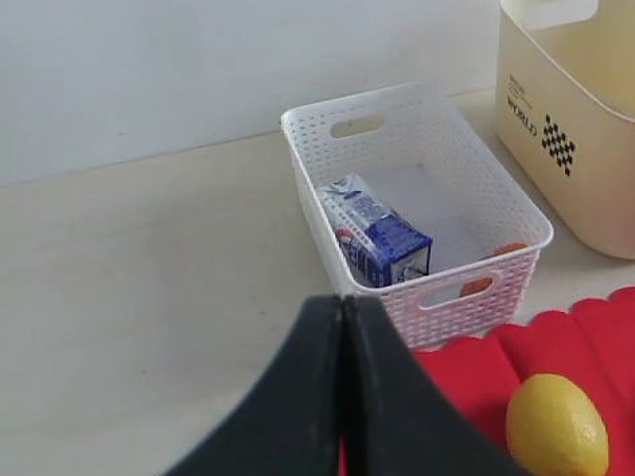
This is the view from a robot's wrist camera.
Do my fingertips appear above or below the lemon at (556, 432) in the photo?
Above

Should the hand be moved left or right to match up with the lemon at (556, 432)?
Right

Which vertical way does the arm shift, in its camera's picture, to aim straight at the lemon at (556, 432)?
Down

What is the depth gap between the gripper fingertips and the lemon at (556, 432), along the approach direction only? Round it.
20 centimetres

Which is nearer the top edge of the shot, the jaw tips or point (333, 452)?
The jaw tips

